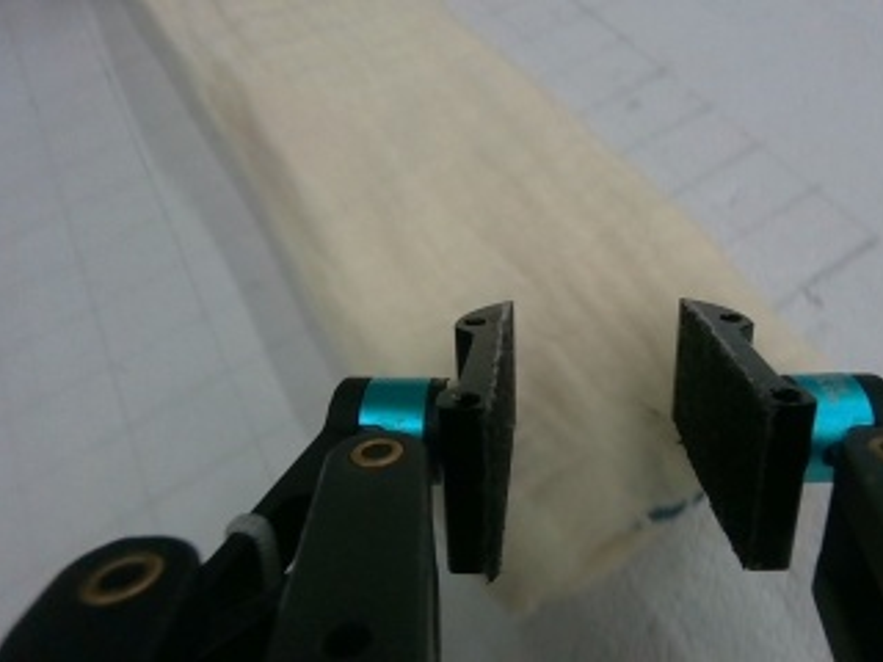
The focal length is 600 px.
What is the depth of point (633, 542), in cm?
11.2
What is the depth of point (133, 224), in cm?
16.4
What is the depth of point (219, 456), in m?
0.13
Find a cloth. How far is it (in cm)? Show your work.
Position in the image: (451, 202)
Endpoints: (321, 319), (592, 138)
Size in pixels = sqrt((592 - 321)**2 + (319 - 138)**2) = 326 px
True size ~ 8.6 cm
Distance = focal length * true size / size in pixels = 600 * 8.6 / 326 = 15.8 cm
